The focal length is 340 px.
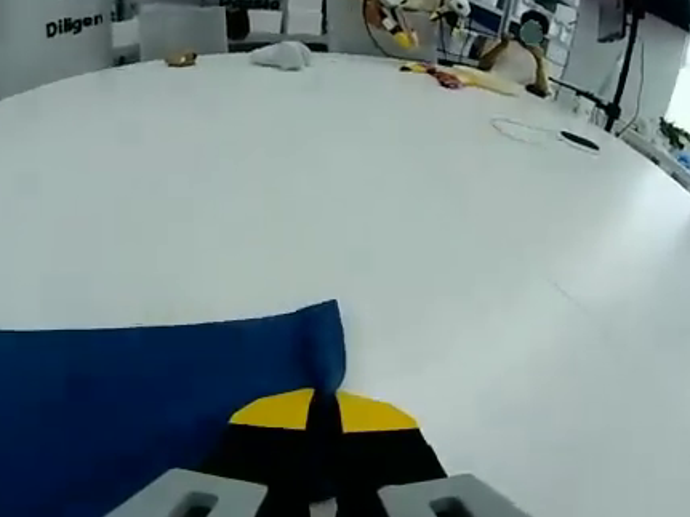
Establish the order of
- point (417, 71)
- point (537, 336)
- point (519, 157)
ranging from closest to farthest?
point (537, 336) → point (519, 157) → point (417, 71)

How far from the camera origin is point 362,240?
215 mm

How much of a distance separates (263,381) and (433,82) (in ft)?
2.612

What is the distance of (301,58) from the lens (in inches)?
22.58

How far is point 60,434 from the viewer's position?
0.272 ft

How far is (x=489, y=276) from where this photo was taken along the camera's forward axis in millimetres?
207

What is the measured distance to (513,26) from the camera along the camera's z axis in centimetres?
230.1

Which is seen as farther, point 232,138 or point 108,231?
point 232,138

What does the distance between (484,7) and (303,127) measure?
2861 mm

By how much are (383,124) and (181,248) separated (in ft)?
1.006

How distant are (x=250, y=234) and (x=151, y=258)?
6.3 centimetres

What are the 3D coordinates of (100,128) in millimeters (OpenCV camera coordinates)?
(-290, -153, 304)

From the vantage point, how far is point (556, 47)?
288.5 centimetres

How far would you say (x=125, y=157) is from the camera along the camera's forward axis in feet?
0.840

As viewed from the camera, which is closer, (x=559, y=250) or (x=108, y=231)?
(x=108, y=231)

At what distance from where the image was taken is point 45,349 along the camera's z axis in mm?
108

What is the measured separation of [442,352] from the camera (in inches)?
6.25

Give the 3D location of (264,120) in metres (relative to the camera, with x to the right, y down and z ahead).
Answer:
(-0.089, -0.157, 0.355)

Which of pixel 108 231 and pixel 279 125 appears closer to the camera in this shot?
pixel 108 231

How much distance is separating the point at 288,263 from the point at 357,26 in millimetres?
977

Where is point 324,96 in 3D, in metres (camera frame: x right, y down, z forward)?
(-0.028, -0.240, 0.463)

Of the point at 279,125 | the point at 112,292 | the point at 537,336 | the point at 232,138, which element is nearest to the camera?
the point at 112,292

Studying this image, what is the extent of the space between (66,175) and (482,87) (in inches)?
37.73
